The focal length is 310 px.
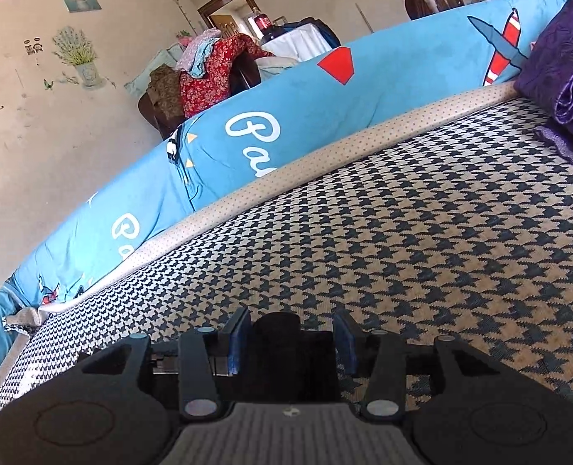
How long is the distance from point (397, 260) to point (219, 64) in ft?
3.940

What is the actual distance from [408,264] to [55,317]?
839mm

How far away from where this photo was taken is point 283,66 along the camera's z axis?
1.144m

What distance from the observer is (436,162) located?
0.327 meters

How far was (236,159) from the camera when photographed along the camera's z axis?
500mm

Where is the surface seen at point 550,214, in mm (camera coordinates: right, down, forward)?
(214, -17, 184)

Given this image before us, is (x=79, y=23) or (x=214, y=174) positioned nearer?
(x=214, y=174)

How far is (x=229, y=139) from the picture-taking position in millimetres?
492

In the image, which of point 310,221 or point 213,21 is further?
point 213,21

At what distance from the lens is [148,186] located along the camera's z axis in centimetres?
53.6

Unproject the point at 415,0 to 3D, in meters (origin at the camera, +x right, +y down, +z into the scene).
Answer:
(0.856, -1.583, 1.521)

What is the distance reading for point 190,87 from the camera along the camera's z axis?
1334 mm

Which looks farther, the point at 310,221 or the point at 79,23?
the point at 79,23

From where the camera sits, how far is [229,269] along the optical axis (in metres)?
0.375

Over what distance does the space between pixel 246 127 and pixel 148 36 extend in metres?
2.015

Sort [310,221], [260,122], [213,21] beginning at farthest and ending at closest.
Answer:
[213,21] → [260,122] → [310,221]

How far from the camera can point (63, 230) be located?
1.989ft

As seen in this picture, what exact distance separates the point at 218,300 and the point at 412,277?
0.697 feet

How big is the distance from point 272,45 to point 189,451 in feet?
5.970

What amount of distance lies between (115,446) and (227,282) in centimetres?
31.8

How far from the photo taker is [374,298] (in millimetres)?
232

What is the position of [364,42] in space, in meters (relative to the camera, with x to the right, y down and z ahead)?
(0.125, -0.310, 0.425)

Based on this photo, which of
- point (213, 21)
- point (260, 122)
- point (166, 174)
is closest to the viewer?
point (260, 122)
